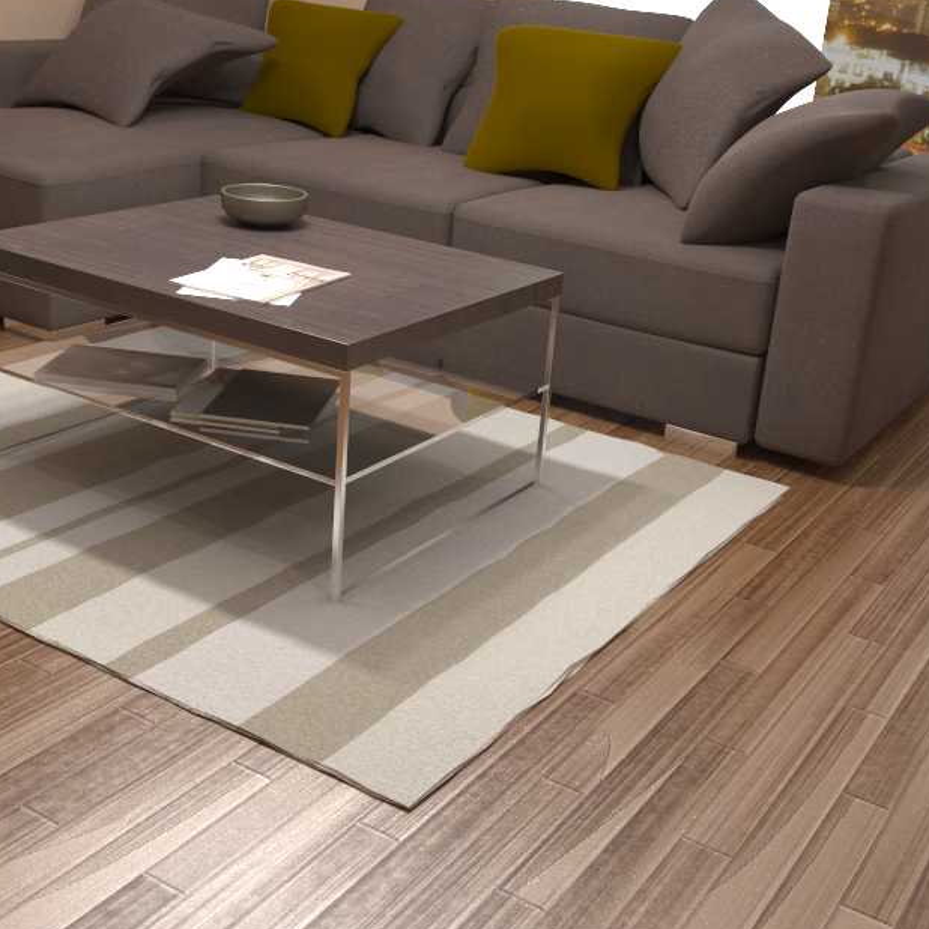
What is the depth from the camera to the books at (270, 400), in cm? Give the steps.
Edge pixels: (202, 415), (338, 382)
True size across the line of sight ≈ 31.6 cm
Size in pixels = √((338 - 202)² + (415 - 382)²) = 140 px
Focal length ≈ 1330 px
Depth = focal length · true size / size in pixels = 1330 · 31.6 / 140 = 300.2 cm
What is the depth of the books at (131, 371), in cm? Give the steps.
Edge pixels: (47, 363), (196, 380)
True size across the line of sight ≈ 35.5 cm
Size in pixels = √((196 - 47)² + (380 - 363)²) = 150 px
Depth = focal length · true size / size in pixels = 1330 · 35.5 / 150 = 314.8 cm
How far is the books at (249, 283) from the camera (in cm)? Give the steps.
Edge pixels: (170, 280), (348, 274)
True size across the line of sight ≈ 38.6 cm
Size in pixels = √((348 - 170)² + (280 - 274)²) = 178 px
Depth = focal length · true size / size in pixels = 1330 · 38.6 / 178 = 288.4 cm
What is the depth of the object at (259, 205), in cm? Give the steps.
Edge pixels: (220, 202), (308, 202)
True size across the line of sight ≈ 22.3 cm
Size in pixels = 308 - 220 = 88 px
Depth = focal length · true size / size in pixels = 1330 · 22.3 / 88 = 337.0 cm
